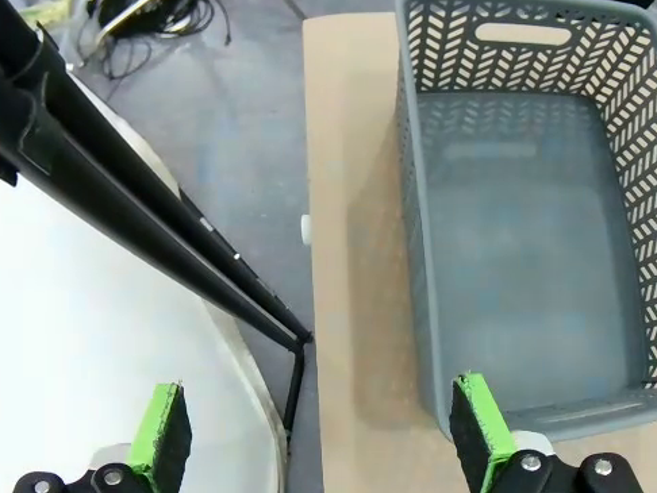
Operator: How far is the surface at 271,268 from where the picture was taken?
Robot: Estimated at 1.310 m.
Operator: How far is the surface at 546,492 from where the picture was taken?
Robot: Estimated at 0.086 m.
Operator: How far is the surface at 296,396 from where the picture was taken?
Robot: Estimated at 1.204 m.
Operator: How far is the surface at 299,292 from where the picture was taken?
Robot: Estimated at 1.290 m.
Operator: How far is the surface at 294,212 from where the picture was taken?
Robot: Estimated at 1.355 m.
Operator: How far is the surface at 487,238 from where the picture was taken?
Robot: Estimated at 0.384 m.
